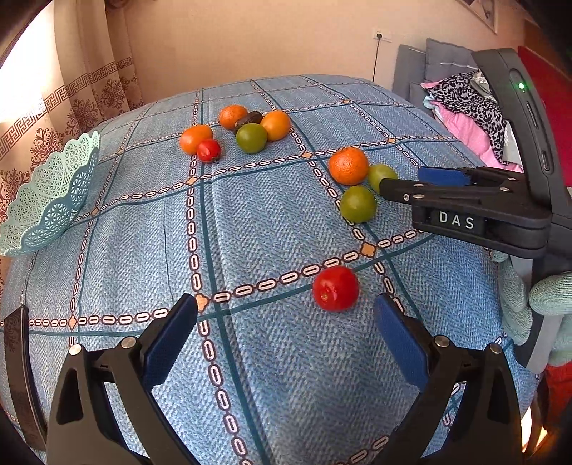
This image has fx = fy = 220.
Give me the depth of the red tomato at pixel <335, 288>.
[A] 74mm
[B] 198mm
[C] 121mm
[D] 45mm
[C]

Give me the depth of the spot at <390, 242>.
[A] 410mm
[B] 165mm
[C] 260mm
[B]

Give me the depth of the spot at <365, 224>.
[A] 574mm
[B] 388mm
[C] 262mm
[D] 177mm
[D]

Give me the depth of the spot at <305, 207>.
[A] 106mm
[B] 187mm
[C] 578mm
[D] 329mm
[B]

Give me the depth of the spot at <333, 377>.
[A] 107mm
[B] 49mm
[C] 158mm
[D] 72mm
[A]

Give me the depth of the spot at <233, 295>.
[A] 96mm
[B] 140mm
[B]

